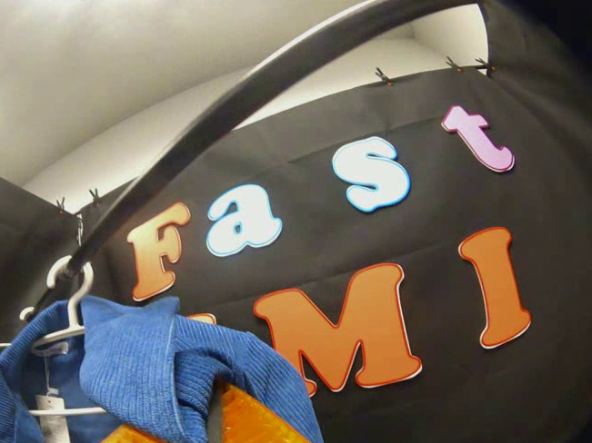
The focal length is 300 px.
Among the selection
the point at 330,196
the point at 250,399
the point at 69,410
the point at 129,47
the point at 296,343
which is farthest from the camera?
the point at 129,47

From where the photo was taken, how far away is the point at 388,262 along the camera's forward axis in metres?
0.649

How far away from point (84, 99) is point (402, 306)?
2266 millimetres

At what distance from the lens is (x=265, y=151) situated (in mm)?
907

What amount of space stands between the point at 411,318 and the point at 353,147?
0.530 metres

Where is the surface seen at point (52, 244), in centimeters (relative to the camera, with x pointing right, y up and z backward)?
(-83.3, -7.2, -74.6)

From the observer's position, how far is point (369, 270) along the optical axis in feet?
2.146

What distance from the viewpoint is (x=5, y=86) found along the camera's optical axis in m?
1.009

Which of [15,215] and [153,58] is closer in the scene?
[15,215]

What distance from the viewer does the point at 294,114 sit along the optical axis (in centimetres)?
95.6

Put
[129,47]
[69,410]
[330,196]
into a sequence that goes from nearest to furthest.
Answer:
[69,410] → [330,196] → [129,47]

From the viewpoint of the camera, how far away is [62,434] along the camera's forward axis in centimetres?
15.3

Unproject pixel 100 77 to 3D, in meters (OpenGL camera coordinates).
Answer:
(-1.192, 1.202, -1.439)

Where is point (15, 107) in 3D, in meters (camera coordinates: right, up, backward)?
(-1.829, 1.062, -1.186)

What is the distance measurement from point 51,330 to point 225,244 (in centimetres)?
57.8

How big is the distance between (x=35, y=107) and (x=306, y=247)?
2.145 meters

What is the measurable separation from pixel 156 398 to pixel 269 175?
80.9 centimetres

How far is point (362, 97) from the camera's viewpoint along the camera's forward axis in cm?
91.1

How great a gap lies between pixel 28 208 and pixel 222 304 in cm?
87.6

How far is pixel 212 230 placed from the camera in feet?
2.677

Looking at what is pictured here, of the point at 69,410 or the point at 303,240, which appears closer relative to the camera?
the point at 69,410

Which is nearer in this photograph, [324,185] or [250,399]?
[250,399]

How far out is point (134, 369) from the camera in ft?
0.295
